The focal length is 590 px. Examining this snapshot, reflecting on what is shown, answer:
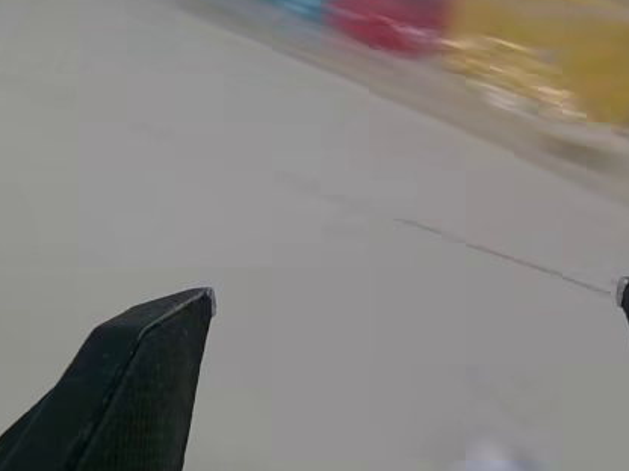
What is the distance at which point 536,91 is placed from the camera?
0.398 meters

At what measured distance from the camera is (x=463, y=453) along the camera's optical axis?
0.165 meters

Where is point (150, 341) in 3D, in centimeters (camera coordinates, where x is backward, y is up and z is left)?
(-7.7, -1.4, 2.1)

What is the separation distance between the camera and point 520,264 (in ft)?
0.855

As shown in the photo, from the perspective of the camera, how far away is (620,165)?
1.167ft

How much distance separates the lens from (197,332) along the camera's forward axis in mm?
97

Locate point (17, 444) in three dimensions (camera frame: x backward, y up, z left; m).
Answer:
(-0.062, -0.021, 0.030)

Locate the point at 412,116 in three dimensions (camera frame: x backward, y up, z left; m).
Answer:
(-0.368, 0.075, -0.062)

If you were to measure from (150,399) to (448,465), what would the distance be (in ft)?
0.369

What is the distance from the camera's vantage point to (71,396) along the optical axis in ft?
0.219

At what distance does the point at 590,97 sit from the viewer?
1.272 feet

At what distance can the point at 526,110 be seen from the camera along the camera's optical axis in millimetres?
386

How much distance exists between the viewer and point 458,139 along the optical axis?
0.354 metres
